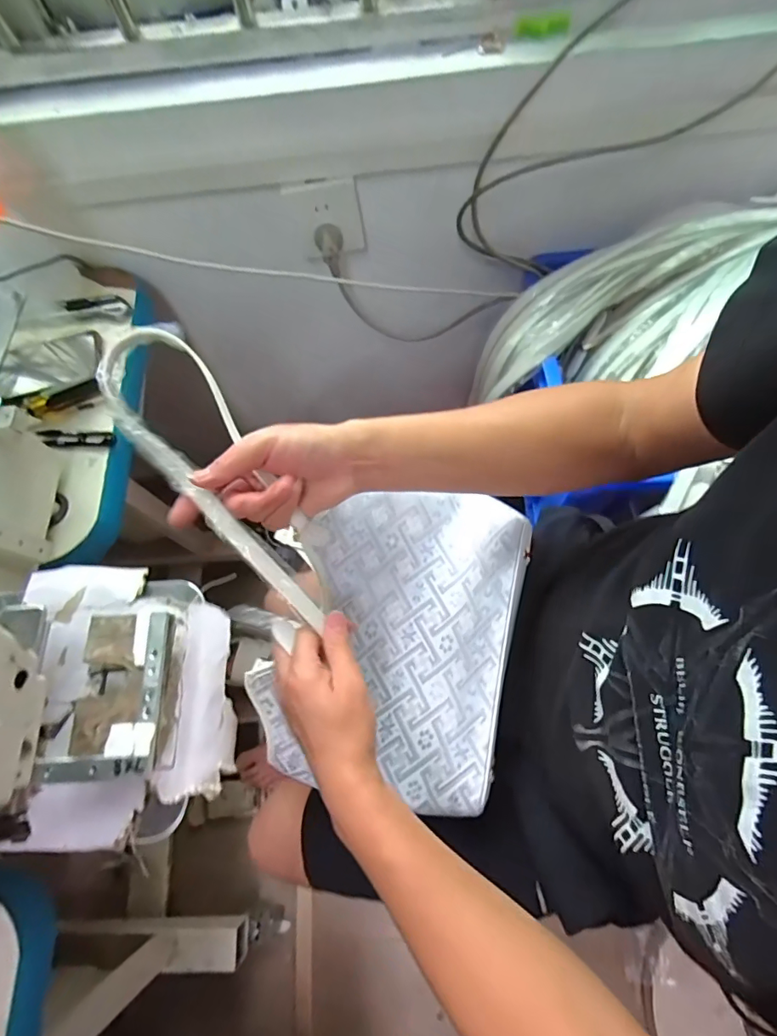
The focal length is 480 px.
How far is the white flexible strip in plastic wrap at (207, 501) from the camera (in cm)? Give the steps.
Endpoints: (99, 360), (323, 615)
Real span ≈ 28.0 cm
Span in the image = √((323 − 99)² + (615 − 360)²) = 339 px
Depth = focal length × real span ÷ span in the image = 480 × 28.0 ÷ 339 = 39.6 cm
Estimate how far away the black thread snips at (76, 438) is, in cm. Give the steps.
Endpoints: (38, 437), (116, 437)
Real span ≈ 9.0 cm
Span in the image = 116 − 38 = 78 px
Depth = focal length × real span ÷ span in the image = 480 × 9.0 ÷ 78 = 55.4 cm
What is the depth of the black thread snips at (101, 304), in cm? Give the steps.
Endpoints: (63, 302), (130, 305)
Real span ≈ 8.6 cm
Span in the image = √((130 − 63)² + (305 − 302)²) = 67 px
Depth = focal length × real span ÷ span in the image = 480 × 8.6 ÷ 67 = 61.6 cm
